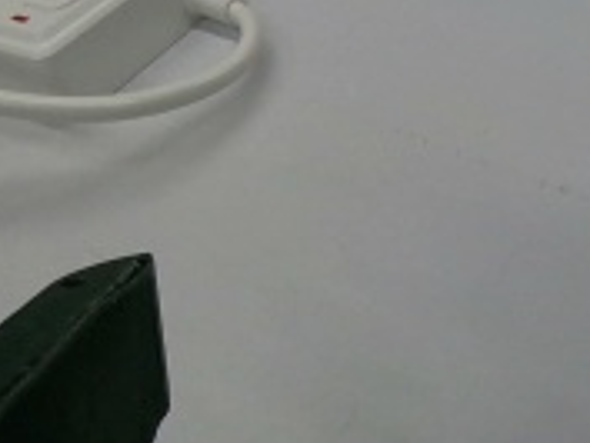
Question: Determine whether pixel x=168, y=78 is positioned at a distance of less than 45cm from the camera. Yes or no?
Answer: Yes

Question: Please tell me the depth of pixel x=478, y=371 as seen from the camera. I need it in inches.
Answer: 5.8

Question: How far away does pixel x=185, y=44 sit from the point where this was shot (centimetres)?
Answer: 26.3

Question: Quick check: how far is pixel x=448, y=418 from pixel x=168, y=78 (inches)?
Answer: 6.1

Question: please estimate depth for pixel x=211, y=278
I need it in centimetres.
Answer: 18.2

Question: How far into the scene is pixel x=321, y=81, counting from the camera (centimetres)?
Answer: 23.2

